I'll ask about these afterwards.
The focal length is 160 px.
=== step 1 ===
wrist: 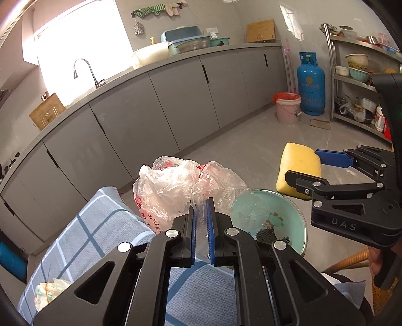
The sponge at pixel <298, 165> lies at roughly 15.3 cm from the camera.
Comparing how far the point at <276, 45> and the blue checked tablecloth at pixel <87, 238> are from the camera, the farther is the point at <276, 45>.
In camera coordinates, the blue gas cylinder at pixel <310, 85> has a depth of 104.2 cm.
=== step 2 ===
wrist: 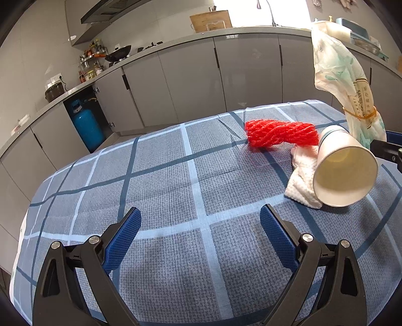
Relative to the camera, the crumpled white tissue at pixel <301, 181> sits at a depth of 13.8 cm.
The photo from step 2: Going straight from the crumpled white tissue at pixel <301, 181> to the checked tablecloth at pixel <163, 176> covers 17.5 cm.
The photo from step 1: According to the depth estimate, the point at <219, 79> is 111.1 cm from the camera.
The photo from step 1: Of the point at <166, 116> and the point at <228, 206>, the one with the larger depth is the point at <166, 116>.
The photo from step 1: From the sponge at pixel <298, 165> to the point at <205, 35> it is 142.0 cm.
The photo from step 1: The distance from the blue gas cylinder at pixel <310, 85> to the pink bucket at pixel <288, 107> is 40.4 cm.
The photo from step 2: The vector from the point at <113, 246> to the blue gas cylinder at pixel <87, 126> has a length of 172.4 cm.
